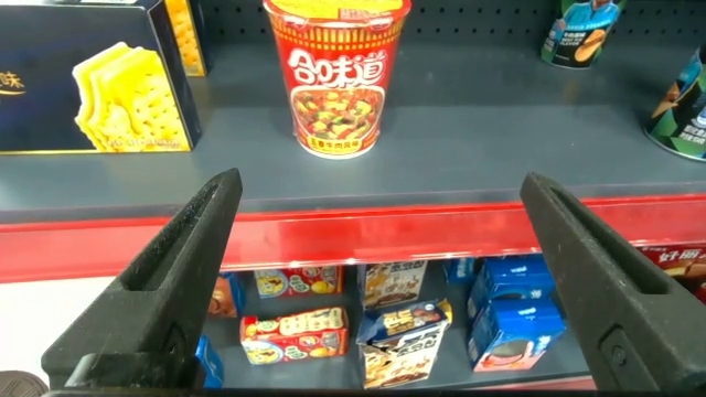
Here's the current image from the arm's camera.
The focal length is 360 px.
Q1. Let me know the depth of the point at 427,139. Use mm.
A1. ~295 mm

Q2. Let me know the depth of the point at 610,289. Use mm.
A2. ~81 mm

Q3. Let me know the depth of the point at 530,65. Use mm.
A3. ~414 mm

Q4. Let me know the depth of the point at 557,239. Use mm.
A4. ~103 mm

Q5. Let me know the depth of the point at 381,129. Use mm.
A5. ~305 mm

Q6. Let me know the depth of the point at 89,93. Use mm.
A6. ~236 mm

